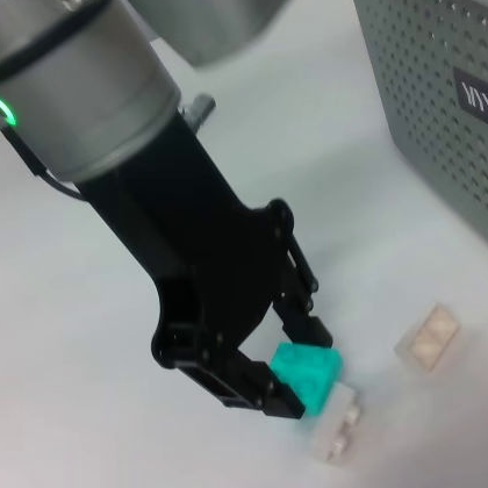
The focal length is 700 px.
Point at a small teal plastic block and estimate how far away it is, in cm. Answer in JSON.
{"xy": [308, 368], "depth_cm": 33.8}
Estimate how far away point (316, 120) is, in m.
0.516
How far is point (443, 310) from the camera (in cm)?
34.2
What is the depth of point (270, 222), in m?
0.278
